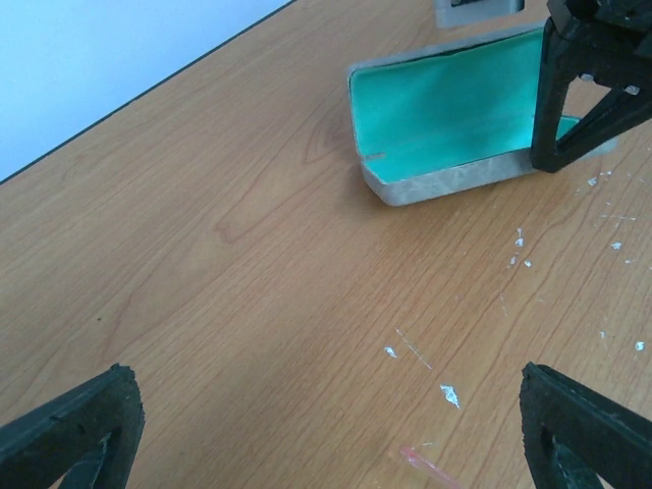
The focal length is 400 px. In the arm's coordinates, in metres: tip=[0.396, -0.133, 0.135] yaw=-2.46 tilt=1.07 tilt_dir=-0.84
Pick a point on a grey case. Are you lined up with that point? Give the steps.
Grey case: at (448, 102)
Going straight down, the gripper lands at: (351, 466)
Offset right in the image ≈ 0.084 m
Offset up in the image ≈ 0.236 m
Image right, in the arm's axes = (cos(yaw), sin(yaw)) = (cos(-2.46), sin(-2.46)) = (-0.777, -0.630)
Image up, in the arm's axes = (-sin(yaw), cos(yaw)) = (0.630, -0.777)
Move = offset right * image right + offset up * image up = 0.084 * (-0.777, -0.630) + 0.236 * (0.630, -0.777) = (0.083, -0.236) m
Target = tip + move = (0.396, -0.133) + (0.083, -0.236) = (0.479, -0.369) m
Distance to move = sqrt(0.083^2 + (-0.236)^2) = 0.250 m
Lined up (within 0.02 m)? 0.250 >= 0.02, so no
